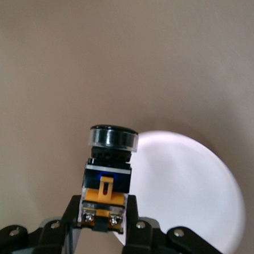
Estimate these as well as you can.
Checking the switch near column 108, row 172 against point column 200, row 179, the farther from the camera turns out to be point column 200, row 179.
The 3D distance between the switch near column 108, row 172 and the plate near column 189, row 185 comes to 182 mm.
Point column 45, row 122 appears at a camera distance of 382 mm.
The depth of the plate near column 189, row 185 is 285 mm.
